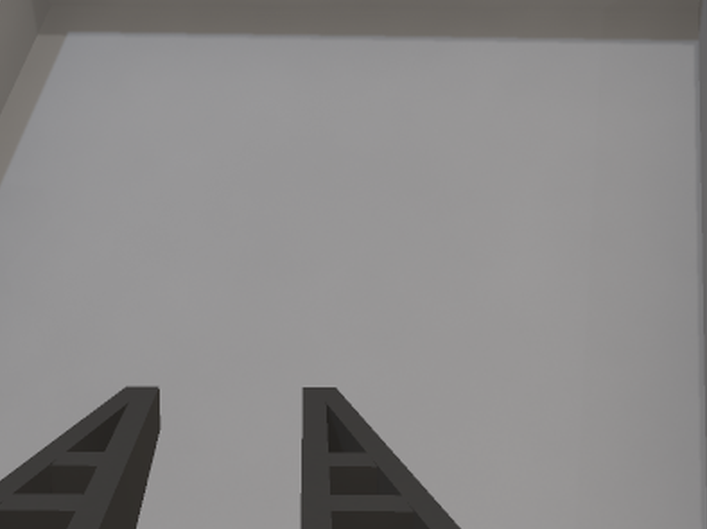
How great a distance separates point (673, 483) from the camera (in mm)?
215

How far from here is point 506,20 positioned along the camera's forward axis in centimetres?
29.0

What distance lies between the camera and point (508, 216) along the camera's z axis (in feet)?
0.837

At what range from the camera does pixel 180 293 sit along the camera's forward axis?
258 millimetres

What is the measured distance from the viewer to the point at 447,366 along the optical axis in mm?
236

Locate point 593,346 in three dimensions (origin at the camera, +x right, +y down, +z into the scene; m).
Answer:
(0.054, 0.018, 0.233)

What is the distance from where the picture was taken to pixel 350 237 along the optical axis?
259mm

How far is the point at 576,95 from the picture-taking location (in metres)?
0.272

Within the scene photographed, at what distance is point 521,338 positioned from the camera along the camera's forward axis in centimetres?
23.7

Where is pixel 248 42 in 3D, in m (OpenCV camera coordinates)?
(-0.031, -0.066, 0.302)

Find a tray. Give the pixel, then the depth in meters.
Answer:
[288, 242], 0.261 meters
